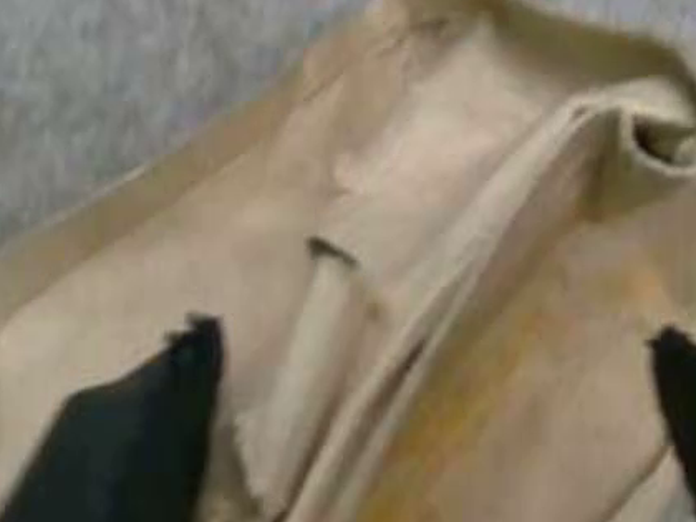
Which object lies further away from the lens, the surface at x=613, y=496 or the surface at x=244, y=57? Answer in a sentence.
I think the surface at x=244, y=57.
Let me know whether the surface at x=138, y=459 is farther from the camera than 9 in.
no
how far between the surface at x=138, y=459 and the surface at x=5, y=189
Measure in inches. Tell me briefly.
Estimated: 3.0 in.
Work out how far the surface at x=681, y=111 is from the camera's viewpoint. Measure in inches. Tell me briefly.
Somewhere near 6.2 in.
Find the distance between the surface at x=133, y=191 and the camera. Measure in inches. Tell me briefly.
Somewhere near 5.7 in.
